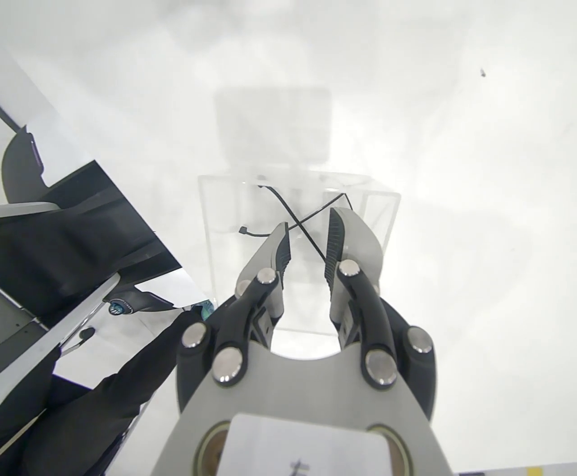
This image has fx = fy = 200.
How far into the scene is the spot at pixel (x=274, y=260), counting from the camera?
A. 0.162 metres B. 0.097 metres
B. 0.097 metres
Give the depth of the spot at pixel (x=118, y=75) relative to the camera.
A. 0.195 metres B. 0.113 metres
B. 0.113 metres
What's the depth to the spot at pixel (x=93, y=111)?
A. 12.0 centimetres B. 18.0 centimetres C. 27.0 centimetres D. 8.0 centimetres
A. 12.0 centimetres
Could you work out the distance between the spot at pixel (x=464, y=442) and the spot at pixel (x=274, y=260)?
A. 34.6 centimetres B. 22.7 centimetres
A. 34.6 centimetres
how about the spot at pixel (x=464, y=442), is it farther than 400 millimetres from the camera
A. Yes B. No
B. No
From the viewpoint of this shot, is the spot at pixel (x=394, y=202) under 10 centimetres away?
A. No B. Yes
A. No
